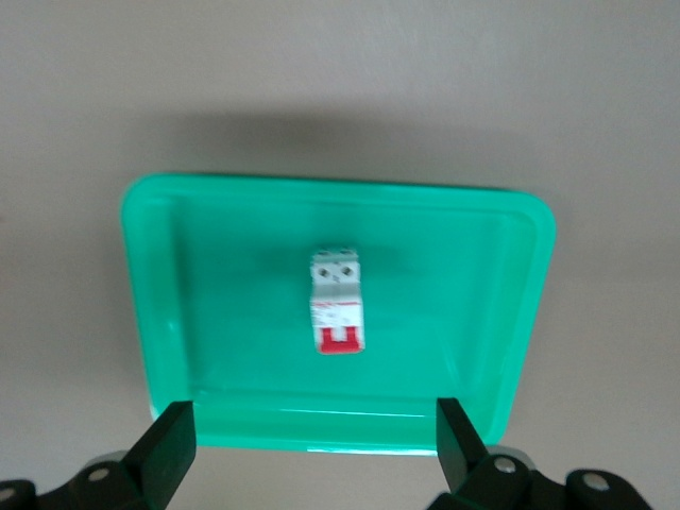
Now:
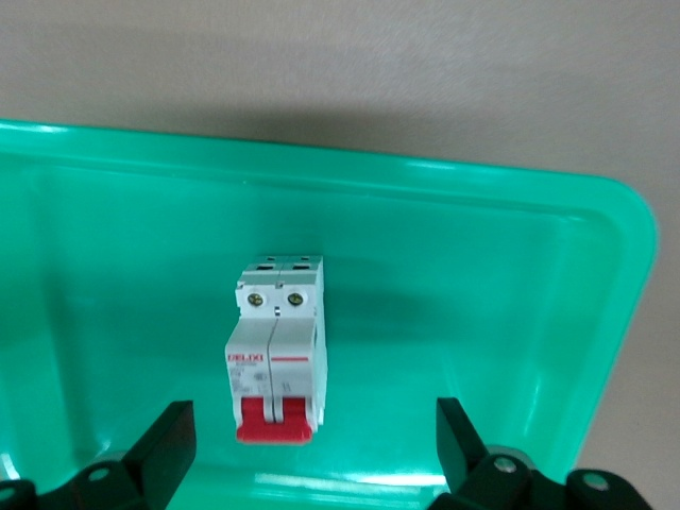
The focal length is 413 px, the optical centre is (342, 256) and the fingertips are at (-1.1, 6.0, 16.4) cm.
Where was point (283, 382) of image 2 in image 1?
[344, 318]
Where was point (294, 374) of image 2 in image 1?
[351, 313]
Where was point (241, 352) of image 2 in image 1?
[319, 300]
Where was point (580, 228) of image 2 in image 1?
[514, 221]
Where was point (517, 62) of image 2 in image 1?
[475, 125]
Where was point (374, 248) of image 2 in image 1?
[390, 239]
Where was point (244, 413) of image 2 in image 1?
[323, 337]
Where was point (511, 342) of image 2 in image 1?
[476, 295]
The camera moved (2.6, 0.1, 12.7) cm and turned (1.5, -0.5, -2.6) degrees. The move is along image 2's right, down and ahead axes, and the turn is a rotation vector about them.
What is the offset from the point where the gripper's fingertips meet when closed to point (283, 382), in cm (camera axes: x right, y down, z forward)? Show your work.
Same point in image 1: (344, 318)
Lens distortion: small
Corrected for the turn = (344, 318) rotated by (-1.5, 0.5, 2.6) degrees = (345, 329)
Disparity in x = 345 - 283 = 62 px
Pixels from centre = 345 - 342 = 3 px
Depth = (focal length * move right - pixels from centre * move ahead) / disparity = (413 * 2.6 - 3 * 12.7) / 62 = (1073.8 - 38.1) / 62 = 1035.7 / 62 = 16.7 cm
Right of the camera = (x - centre x) * depth / focal length = (283 - 342) * 16.7 / 413 = -2.4 cm
Down from the camera = (y - centre y) * depth / focal length = (382 - 256) * 16.7 / 413 = 5.1 cm
From the fingertips = (right, down, depth) - fingertips = (-2.4, 5.1, 16.7) - (-1.1, 6.0, 16.4) = (-1.3, -0.9, 0.3) cm
Between the fingers? yes
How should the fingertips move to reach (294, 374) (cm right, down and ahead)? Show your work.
Same point in image 1: (351, 313)
Lens distortion: small
Corrected for the turn = (351, 313) rotated by (-1.5, 0.5, 2.6) degrees = (352, 325)
Disparity in x = 352 - 294 = 58 px
Pixels from centre = 352 - 342 = 10 px
Depth = (focal length * move right - pixels from centre * move ahead) / disparity = (413 * 2.6 - 10 * 12.7) / 58 = (1073.8 - 127) / 58 = 946.8 / 58 = 16.3 cm
Right of the camera = (x - centre x) * depth / focal length = (294 - 342) * 16.3 / 413 = -1.9 cm
Down from the camera = (y - centre y) * depth / focal length = (374 - 256) * 16.3 / 413 = 4.7 cm
From the fingertips = (right, down, depth) - fingertips = (-1.9, 4.7, 16.3) - (-1.1, 6.0, 16.4) = (-0.8, -1.3, -0.1) cm
Between the fingers? maybe
